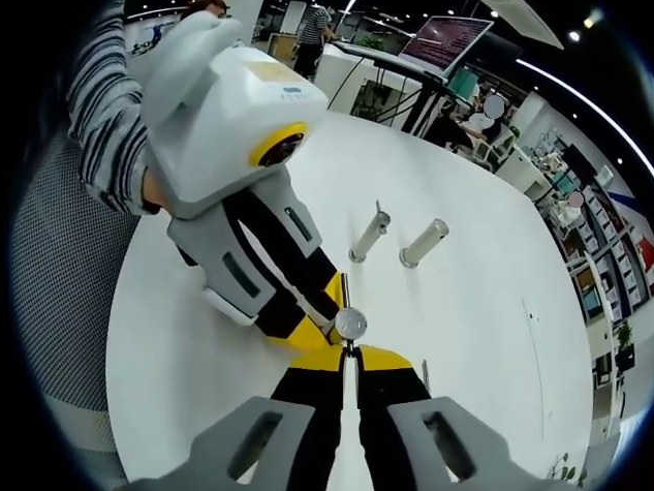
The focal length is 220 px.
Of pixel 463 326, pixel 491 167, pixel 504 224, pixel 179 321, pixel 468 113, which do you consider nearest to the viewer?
pixel 179 321

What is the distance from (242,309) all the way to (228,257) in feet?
0.087

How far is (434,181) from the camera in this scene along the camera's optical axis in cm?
37.1

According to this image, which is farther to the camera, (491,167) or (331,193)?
(491,167)

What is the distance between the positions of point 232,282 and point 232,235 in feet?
0.078

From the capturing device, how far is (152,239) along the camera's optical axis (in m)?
0.173

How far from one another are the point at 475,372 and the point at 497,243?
268 millimetres

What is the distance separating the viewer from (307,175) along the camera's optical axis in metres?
0.279

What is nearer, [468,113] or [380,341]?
[380,341]

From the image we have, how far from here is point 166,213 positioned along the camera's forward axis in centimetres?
19.3

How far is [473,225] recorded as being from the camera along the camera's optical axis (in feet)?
1.086

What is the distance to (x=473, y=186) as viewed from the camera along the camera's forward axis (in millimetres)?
434

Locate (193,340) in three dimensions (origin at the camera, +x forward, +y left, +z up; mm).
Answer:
(139, 107, -74)

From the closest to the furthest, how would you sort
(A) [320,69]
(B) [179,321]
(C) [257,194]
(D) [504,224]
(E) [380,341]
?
(C) [257,194] → (B) [179,321] → (E) [380,341] → (D) [504,224] → (A) [320,69]

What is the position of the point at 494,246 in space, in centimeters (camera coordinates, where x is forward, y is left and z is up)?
(31.9, -30.8, 0.0)

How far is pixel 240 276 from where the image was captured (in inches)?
4.10

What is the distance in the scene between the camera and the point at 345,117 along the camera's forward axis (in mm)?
433

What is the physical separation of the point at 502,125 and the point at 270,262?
2.877 meters

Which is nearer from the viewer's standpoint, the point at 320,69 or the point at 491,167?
the point at 320,69

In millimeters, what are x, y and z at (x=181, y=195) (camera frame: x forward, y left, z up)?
(67, 55, 19)

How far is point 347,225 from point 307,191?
6.6 centimetres

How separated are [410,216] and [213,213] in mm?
258

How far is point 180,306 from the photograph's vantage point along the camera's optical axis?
15.0 centimetres
